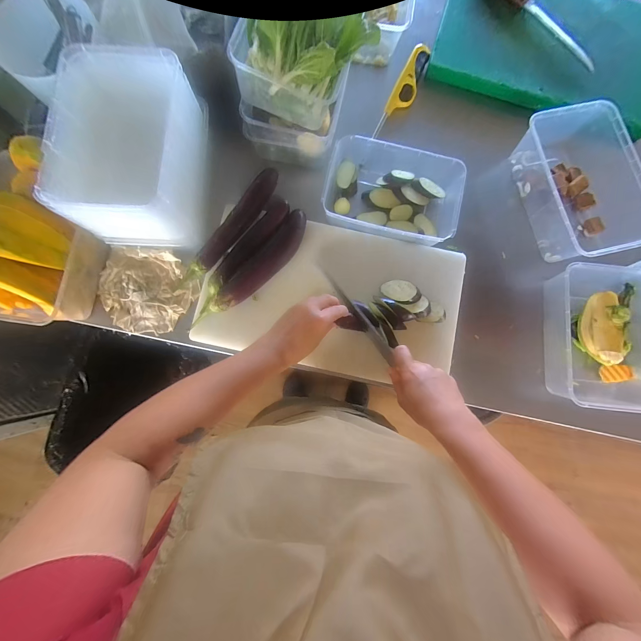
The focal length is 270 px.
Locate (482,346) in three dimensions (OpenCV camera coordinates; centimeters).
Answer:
(29.9, 4.8, 50.1)

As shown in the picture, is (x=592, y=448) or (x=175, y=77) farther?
(x=592, y=448)

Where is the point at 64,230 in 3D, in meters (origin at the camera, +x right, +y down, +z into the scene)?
(-0.376, -0.131, 0.399)

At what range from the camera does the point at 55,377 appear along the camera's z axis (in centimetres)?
67.8

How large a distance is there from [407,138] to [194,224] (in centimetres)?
45.1

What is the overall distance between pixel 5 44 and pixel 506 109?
839 millimetres

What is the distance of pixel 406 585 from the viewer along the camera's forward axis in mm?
145

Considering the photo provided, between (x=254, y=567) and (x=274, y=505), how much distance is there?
32 mm

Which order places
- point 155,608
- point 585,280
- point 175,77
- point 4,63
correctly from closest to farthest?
point 155,608 < point 175,77 < point 4,63 < point 585,280

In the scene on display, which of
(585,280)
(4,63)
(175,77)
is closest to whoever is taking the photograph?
(175,77)

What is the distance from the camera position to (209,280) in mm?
438

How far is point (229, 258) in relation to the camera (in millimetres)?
441

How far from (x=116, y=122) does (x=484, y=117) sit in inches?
25.87

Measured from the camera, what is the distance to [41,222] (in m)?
0.375

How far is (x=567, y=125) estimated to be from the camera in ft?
1.680

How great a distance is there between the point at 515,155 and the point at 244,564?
28.52 inches

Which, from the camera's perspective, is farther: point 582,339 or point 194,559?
point 582,339

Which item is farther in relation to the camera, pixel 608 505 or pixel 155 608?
pixel 608 505

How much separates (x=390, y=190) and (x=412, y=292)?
0.200m

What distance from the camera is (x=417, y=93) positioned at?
54.4 cm

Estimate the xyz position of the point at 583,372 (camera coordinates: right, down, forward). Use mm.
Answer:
(472, 93, 488)

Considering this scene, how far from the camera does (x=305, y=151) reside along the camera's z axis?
0.468 meters

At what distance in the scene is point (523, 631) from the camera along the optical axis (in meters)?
0.139
